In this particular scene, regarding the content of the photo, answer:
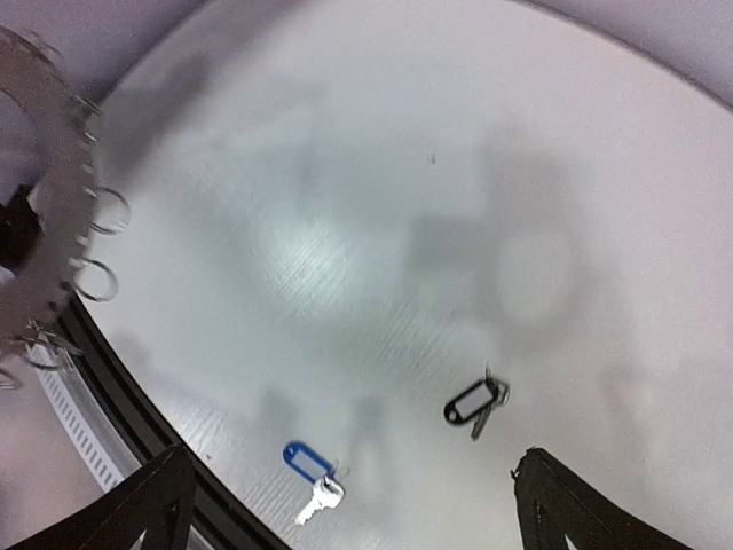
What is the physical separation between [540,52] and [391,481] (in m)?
0.50

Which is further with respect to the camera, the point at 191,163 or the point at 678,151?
the point at 191,163

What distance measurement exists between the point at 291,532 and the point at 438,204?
321mm

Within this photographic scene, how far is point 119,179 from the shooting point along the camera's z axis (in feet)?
1.54

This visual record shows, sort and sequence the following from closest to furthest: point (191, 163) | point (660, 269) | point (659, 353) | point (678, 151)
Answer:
point (659, 353) < point (660, 269) < point (678, 151) < point (191, 163)

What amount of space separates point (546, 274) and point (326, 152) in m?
0.25

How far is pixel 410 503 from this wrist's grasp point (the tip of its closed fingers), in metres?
0.23

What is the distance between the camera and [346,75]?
43.7 centimetres

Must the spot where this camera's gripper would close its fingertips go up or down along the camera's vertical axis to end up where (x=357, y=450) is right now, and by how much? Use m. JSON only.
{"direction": "down", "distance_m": 0.090}

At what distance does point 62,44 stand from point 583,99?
81.0 centimetres

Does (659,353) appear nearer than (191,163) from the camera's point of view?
Yes

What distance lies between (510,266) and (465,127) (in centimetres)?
15.7

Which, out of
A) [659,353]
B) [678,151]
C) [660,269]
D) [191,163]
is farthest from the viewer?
[191,163]

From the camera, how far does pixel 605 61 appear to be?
375 mm

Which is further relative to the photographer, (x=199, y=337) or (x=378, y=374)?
(x=199, y=337)

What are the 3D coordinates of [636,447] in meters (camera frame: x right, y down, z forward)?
(0.231, 0.142, 0.245)

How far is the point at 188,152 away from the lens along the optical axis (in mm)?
450

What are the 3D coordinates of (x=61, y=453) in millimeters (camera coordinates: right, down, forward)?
(-362, 217, 351)

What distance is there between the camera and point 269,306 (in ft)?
1.17

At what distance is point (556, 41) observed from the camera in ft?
1.31

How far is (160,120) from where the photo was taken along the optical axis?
1.608 ft

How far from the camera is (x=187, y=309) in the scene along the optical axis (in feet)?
1.23

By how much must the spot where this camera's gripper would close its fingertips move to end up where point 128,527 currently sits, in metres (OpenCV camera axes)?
(-0.047, -0.001, -0.034)

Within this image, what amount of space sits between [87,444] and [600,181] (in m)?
0.62

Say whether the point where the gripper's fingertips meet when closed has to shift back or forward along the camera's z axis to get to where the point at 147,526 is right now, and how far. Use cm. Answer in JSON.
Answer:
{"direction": "back", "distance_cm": 2.6}

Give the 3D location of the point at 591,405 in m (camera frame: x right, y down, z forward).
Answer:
(0.191, 0.105, 0.267)

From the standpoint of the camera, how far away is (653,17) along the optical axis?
0.33 meters
